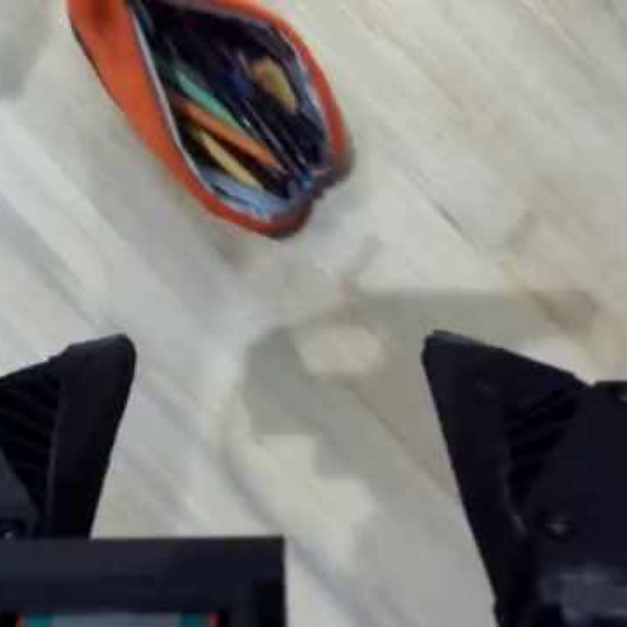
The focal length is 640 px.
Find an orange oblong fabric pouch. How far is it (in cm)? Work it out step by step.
Position in the image: (206, 67)
Edges: (147, 142), (291, 29)
Size in pixels = sqrt((291 - 147)^2 + (142 - 29)^2) = 183 px
Actual size ≈ 11.1 cm
Depth = focal length * actual size / size in pixels = 640 * 11.1 / 183 = 38.8 cm
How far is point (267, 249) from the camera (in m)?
0.46
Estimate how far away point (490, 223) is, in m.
0.44
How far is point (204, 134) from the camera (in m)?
0.44
